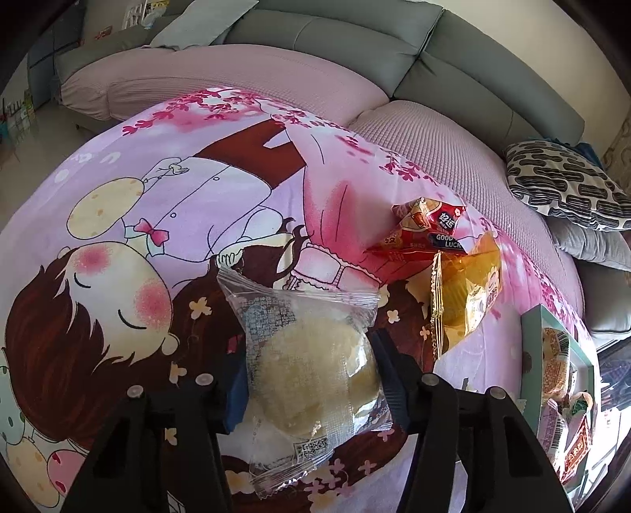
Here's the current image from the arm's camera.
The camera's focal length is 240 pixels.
Measured from the camera, the round cake at [315, 371] is 0.093 meters away.
The printed cloth at [165, 221] is at a depth of 0.130 meters.
Looking through the camera, the point at [311, 257] is about 0.157 meters away.
From the viewpoint of this photo, the point at [151, 313] is 0.113 meters away.
The camera is separated from the point at [412, 146] by 0.332 meters.
The segment joining the printed cloth at [165, 221] and the point at [339, 79] has a length of 0.616 meters.
Of the point at [374, 264] and the point at [385, 332], the more remote from the camera is the point at [374, 264].
From the viewpoint of this photo, the point at [409, 83] is 0.598 meters away.
